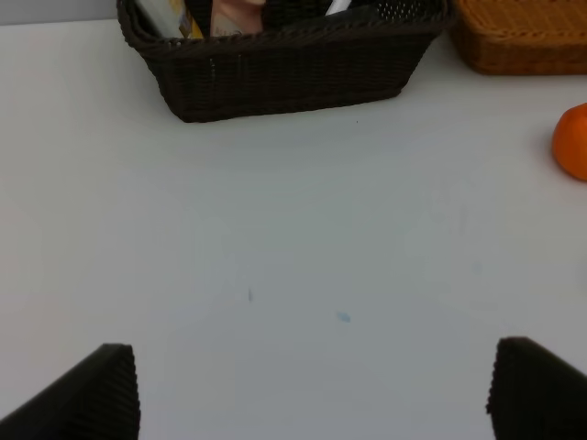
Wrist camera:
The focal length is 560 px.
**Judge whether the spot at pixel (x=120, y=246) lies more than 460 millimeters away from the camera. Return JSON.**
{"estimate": false}

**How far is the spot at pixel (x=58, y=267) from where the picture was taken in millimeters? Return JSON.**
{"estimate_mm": 339}

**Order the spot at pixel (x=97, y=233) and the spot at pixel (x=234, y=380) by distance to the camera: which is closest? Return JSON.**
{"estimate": "spot at pixel (x=234, y=380)"}

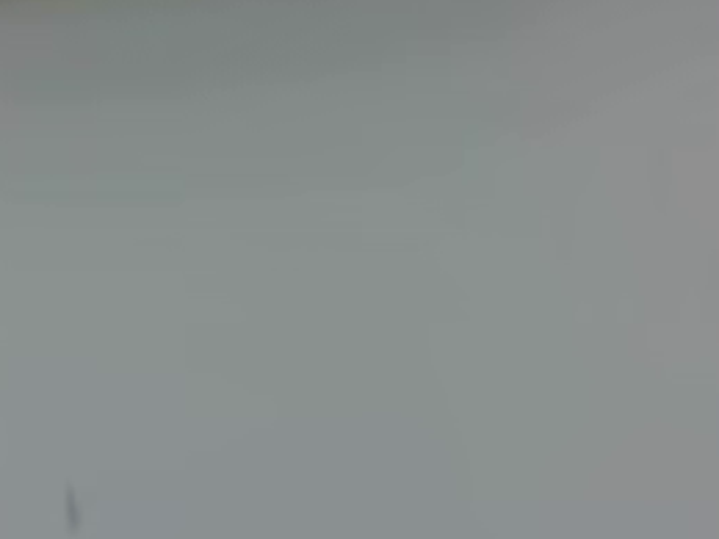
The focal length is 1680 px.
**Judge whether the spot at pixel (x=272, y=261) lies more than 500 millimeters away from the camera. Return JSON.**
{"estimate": false}

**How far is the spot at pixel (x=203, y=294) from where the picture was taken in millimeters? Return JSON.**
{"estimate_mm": 371}

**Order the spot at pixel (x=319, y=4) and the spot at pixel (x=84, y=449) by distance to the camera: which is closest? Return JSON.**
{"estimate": "spot at pixel (x=84, y=449)"}

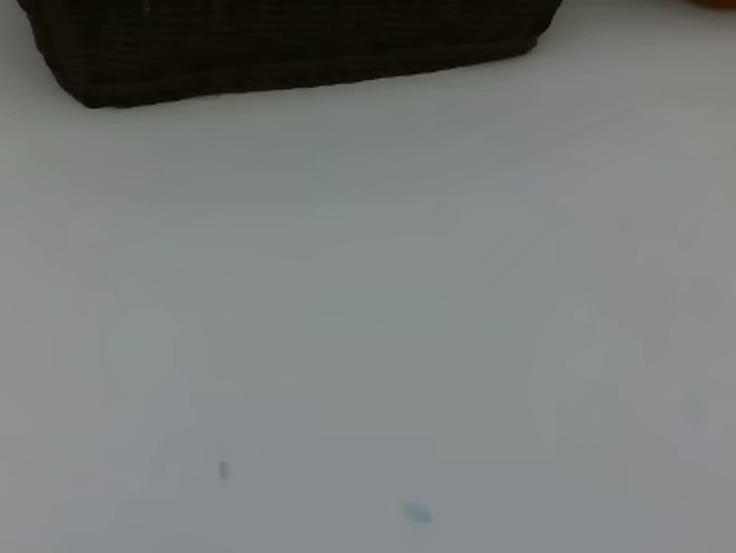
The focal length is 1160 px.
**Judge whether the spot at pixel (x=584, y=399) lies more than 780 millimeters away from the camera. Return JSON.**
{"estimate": false}

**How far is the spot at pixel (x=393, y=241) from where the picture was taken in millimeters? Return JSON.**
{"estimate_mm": 399}

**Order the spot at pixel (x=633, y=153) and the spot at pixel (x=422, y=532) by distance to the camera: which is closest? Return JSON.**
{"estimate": "spot at pixel (x=422, y=532)"}

